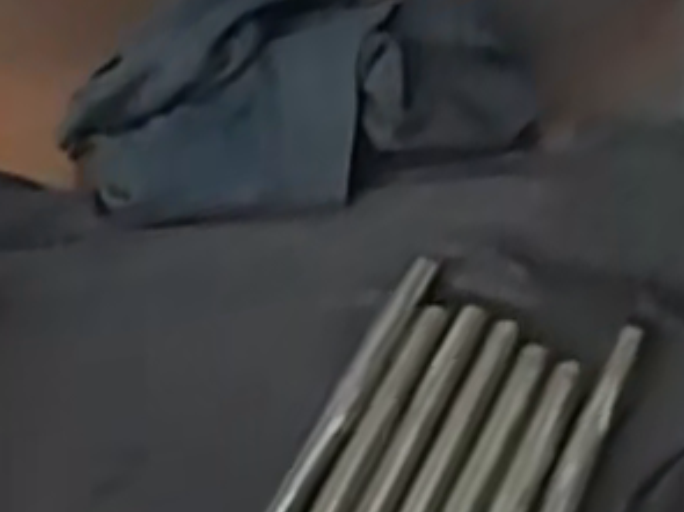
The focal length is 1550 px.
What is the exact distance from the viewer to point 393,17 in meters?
0.70

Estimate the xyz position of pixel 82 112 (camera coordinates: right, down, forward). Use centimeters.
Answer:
(-11.0, -6.1, 65.5)

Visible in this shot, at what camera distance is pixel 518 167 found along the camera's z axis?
0.68m

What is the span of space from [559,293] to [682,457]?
0.09 meters

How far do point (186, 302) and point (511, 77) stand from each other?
0.18 meters

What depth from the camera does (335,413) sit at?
583 millimetres

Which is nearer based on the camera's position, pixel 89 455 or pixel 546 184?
pixel 89 455

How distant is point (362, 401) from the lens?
575 mm

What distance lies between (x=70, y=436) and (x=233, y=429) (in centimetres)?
6.1

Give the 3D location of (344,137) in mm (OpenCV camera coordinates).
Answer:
(1, -50, 659)

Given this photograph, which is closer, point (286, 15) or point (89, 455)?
point (89, 455)

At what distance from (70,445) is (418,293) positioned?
5.97 inches

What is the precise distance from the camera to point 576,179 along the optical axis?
667mm

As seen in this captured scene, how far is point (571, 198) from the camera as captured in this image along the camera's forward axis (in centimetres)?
65.8

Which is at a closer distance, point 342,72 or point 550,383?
point 550,383

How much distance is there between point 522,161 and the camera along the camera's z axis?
678 mm

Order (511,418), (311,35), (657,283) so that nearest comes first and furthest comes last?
1. (511,418)
2. (657,283)
3. (311,35)

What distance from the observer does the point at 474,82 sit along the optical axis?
687 mm

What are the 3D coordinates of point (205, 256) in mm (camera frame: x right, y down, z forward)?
(-57, 0, 642)

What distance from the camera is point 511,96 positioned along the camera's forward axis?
2.266ft

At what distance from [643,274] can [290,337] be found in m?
0.14

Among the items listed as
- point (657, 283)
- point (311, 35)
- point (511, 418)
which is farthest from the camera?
point (311, 35)

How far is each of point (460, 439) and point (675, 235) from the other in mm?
142
